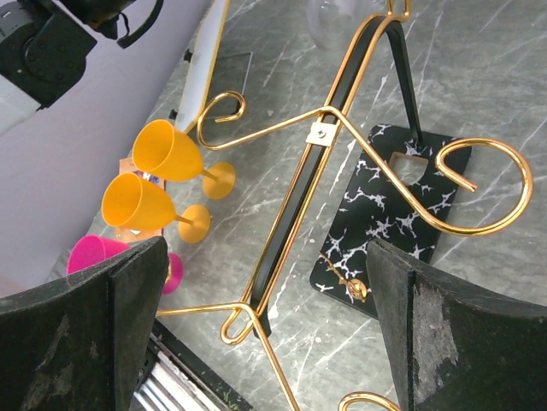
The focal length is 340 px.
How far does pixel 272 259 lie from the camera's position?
22.6 cm

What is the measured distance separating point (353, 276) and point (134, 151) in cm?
37.0

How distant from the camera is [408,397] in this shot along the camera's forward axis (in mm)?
104

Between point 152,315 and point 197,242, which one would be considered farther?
point 197,242

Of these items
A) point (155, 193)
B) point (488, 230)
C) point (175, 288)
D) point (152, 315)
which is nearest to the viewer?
point (152, 315)

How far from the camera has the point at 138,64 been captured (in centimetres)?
76.5

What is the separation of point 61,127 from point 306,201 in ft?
2.21

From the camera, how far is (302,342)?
48.0cm

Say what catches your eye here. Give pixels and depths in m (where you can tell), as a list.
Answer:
- clear wine glass (335, 19)
- rack post (308, 172): 0.233 m

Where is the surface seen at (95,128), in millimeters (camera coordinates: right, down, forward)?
(-411, -165, 741)

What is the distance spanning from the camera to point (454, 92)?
1.588ft

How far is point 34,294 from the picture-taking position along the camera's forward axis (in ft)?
0.26

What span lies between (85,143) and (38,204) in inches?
6.33

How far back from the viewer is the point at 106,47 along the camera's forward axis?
27.53 inches

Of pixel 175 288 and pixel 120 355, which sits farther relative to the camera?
pixel 175 288

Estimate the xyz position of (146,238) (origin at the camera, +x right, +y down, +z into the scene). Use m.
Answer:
(-0.265, 0.070, 0.666)

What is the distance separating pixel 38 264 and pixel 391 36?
0.84 m

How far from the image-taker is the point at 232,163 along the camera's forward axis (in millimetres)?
631
